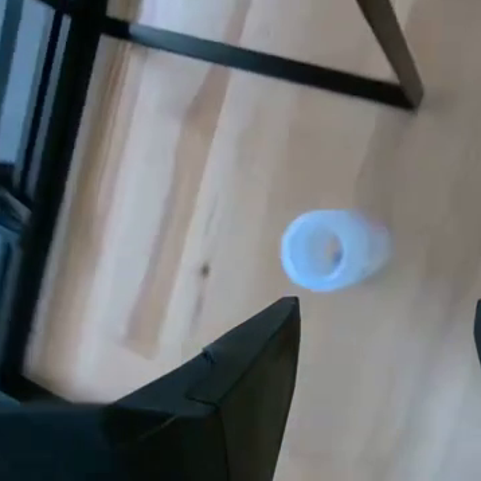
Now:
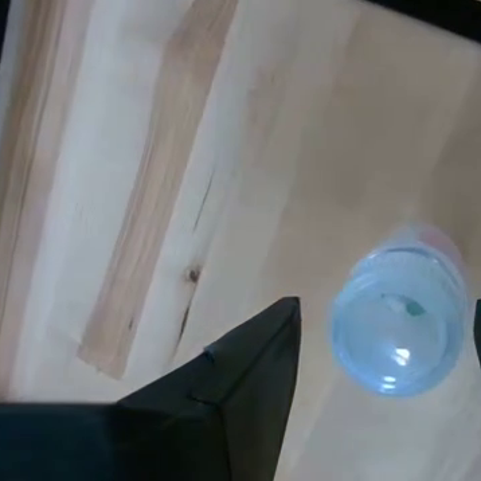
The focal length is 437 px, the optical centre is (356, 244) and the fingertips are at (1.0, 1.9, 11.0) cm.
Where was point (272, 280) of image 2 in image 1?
[261, 269]
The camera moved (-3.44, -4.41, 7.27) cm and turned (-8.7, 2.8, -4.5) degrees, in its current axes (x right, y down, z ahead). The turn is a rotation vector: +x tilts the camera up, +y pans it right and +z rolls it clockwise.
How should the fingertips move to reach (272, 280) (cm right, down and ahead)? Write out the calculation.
Same point in image 1: (261, 269)
Lens distortion: small
Without the rotation = (261, 269) rotated by (8.7, -2.8, 4.5) degrees = (239, 194)
Disparity in y = 194 - 280 = -86 px
Pixels from centre = 194 - 244 = -50 px
Depth = (focal length * move down - pixels from centre * move ahead) / disparity = (437 * (-4.41) - (-50) * 7.27) / (-86) = (-1927.17 - (-363.5)) / (-86) = -1563.67 / (-86) = 18.2 cm
Right of the camera = (x - centre x) * depth / focal length = (272 - 356) * 18.2 / 437 = -3.5 cm
Down from the camera = (y - centre y) * depth / focal length = (280 - 244) * 18.2 / 437 = 1.5 cm
Offset = (right, down, depth) - fingertips = (-3.5, 1.5, 18.2) - (1.0, 1.9, 11.0) = (-4.5, -0.4, 7.2) cm
Is that point where the fingertips would close? no
